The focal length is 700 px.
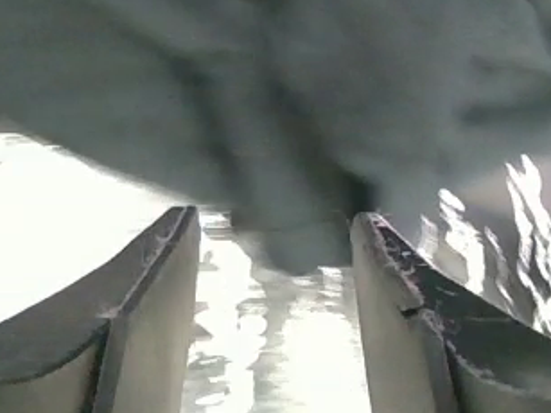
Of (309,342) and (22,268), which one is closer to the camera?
(22,268)

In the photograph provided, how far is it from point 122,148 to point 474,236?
0.19 m

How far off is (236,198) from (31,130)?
81mm

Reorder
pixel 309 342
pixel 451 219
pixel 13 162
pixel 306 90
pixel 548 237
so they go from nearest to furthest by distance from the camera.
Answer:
1. pixel 13 162
2. pixel 306 90
3. pixel 309 342
4. pixel 451 219
5. pixel 548 237

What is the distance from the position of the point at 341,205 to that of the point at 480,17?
107 millimetres

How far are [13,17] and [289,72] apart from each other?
0.10 m

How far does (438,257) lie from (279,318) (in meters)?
0.09

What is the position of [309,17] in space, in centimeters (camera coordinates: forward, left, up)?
(25.4, -1.3, 7.0)

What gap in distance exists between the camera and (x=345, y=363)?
0.32 meters

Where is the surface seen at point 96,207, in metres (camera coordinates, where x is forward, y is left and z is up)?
(0.234, 0.059, 0.000)

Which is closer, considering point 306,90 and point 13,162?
point 13,162

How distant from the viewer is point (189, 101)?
244 millimetres

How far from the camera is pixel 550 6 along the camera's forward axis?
1.129 feet

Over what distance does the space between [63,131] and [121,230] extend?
4.0cm

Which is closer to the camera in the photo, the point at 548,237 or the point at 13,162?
the point at 13,162

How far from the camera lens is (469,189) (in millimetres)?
341

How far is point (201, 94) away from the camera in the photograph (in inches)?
9.68

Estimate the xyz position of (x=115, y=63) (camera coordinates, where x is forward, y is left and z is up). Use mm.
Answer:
(225, 52, 47)

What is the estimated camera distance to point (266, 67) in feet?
0.84

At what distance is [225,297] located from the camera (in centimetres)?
27.3

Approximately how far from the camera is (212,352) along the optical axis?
0.907ft

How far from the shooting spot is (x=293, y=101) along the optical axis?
264mm

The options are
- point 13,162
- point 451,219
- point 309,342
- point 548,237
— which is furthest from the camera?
point 548,237
